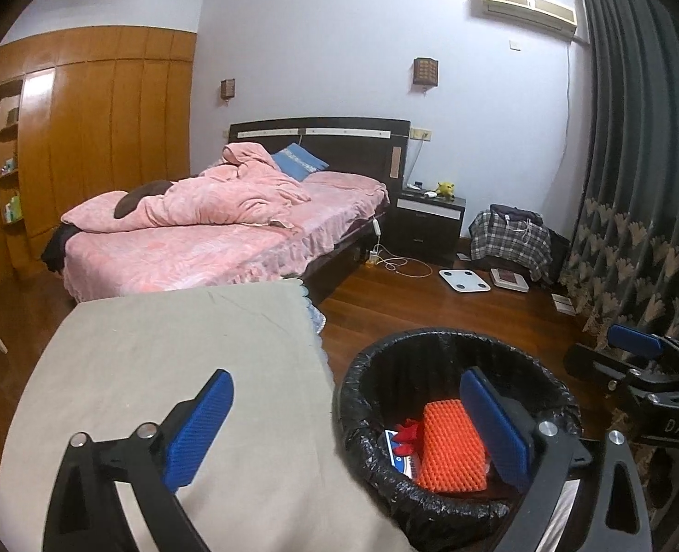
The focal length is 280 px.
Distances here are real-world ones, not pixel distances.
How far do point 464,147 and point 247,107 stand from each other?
2193 millimetres

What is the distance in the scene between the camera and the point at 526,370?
37.2cm

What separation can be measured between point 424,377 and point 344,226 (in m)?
1.213

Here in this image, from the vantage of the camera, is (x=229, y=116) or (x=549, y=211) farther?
(x=229, y=116)

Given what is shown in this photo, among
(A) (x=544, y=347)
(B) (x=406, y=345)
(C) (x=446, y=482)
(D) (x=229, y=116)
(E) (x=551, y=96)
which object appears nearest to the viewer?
(C) (x=446, y=482)

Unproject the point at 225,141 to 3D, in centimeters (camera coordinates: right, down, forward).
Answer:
(-131.0, -155.6, 279.3)

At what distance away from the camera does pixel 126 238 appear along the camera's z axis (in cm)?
96.9

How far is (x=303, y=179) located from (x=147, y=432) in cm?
223.7

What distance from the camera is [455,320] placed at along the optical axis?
1.368 m

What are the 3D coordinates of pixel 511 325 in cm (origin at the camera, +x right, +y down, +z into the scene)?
(93.9, 26.4, 132.1)

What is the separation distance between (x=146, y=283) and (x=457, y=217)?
5.842 ft

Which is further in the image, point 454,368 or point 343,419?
point 454,368

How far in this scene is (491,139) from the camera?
68.78 inches

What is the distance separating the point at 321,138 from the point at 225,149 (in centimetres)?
103.1

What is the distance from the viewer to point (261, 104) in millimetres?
2444

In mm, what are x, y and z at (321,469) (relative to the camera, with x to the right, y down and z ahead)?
(-21, 203, 246)

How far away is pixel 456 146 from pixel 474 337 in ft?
6.419

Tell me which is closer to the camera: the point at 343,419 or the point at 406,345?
the point at 343,419

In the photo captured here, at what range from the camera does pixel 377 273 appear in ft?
5.900

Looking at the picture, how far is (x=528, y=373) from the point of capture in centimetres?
36.8

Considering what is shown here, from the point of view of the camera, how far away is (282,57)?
84.23 inches

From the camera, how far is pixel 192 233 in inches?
40.18

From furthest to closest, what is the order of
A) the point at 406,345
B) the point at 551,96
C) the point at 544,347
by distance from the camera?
the point at 551,96 > the point at 544,347 > the point at 406,345
